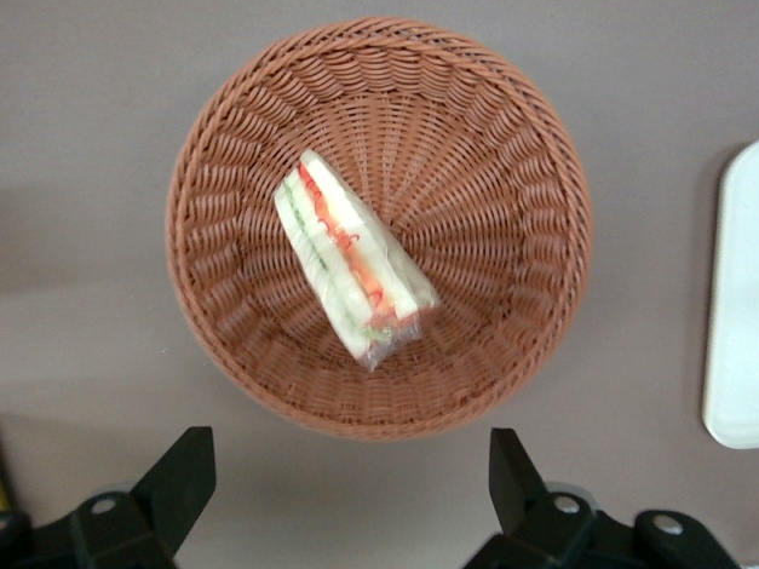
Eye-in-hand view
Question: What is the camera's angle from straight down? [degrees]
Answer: 16 degrees.

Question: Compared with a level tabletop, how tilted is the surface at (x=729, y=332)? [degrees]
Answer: 2 degrees.

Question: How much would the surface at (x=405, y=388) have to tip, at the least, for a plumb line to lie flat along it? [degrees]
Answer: 32 degrees.

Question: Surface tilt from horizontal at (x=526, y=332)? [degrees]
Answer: 61 degrees.

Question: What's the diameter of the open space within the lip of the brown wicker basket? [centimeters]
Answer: 27.2 cm.

